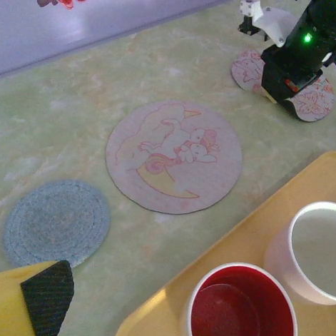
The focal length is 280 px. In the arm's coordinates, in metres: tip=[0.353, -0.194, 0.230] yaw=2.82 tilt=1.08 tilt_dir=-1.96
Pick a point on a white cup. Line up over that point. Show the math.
White cup: pixel (328, 249)
Where the gripper would land: (181, 311)
Gap right in the picture ≈ 0.145 m
Gap up in the picture ≈ 0.060 m
Picture right, in the arm's axes = (cos(yaw), sin(yaw)) = (cos(2.82), sin(2.82)) = (-0.949, 0.316)
Picture up, in the arm's axes = (-sin(yaw), cos(yaw)) = (-0.316, -0.949)
Move = gap right · picture right + gap up · picture up = 0.145 · (-0.949, 0.316) + 0.060 · (-0.316, -0.949) = (-0.157, -0.011) m
Target = tip + move = (0.353, -0.194) + (-0.157, -0.011) = (0.196, -0.205) m
Length of the move = √((-0.157)² + (-0.011)²) = 0.157 m
Already lined up (within 0.02 m)? 0.157 ≥ 0.02, so no
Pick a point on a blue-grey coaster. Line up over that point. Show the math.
Blue-grey coaster: pixel (57, 221)
Where the gripper would land: (181, 311)
Gap right in the picture ≈ -0.138 m
Gap up in the picture ≈ 0.087 m
Picture right, in the arm's axes = (cos(yaw), sin(yaw)) = (cos(2.82), sin(2.82)) = (-0.949, 0.316)
Picture up, in the arm's axes = (-sin(yaw), cos(yaw)) = (-0.316, -0.949)
Move = gap right · picture right + gap up · picture up = -0.138 · (-0.949, 0.316) + 0.087 · (-0.316, -0.949) = (0.103, -0.126) m
Target = tip + move = (0.353, -0.194) + (0.103, -0.126) = (0.456, -0.320) m
Length of the move = √(0.103² + (-0.126)²) = 0.163 m
Already lined up (within 0.02 m)? 0.163 ≥ 0.02, so no
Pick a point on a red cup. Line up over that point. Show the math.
Red cup: pixel (241, 307)
Where the gripper would land: (181, 311)
Gap right in the picture ≈ 0.062 m
Gap up in the picture ≈ 0.010 m
Picture right, in the arm's axes = (cos(yaw), sin(yaw)) = (cos(2.82), sin(2.82)) = (-0.949, 0.316)
Picture up, in the arm's axes = (-sin(yaw), cos(yaw)) = (-0.316, -0.949)
Move = gap right · picture right + gap up · picture up = 0.062 · (-0.949, 0.316) + 0.010 · (-0.316, -0.949) = (-0.062, 0.010) m
Target = tip + move = (0.353, -0.194) + (-0.062, 0.010) = (0.291, -0.184) m
Length of the move = √((-0.062)² + 0.010²) = 0.063 m
Already lined up (within 0.02 m)? 0.063 ≥ 0.02, so no
